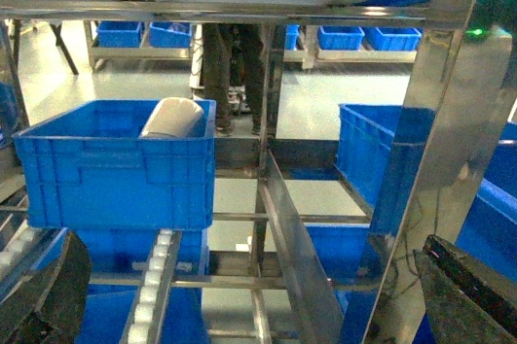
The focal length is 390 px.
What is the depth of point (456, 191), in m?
0.222
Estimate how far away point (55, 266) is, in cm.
8.4
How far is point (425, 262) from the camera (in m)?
0.098
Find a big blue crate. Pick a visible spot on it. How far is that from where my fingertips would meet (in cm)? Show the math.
Where the fingertips would meet: pixel (257, 256), depth ≈ 10.0 cm
Big blue crate: pixel (96, 177), depth ≈ 62.8 cm
Ahead = object depth - fingertip depth = 62.8 - 10.0 = 52.8 cm
Right of the fingertips ≈ -21.2 cm
Down from the fingertips ≈ -0.7 cm
Straight-line distance = sqrt(ahead^2 + right^2 + down^2) = sqrt(52.8^2 + (-21.2)^2 + (-0.7)^2) = 56.9 cm
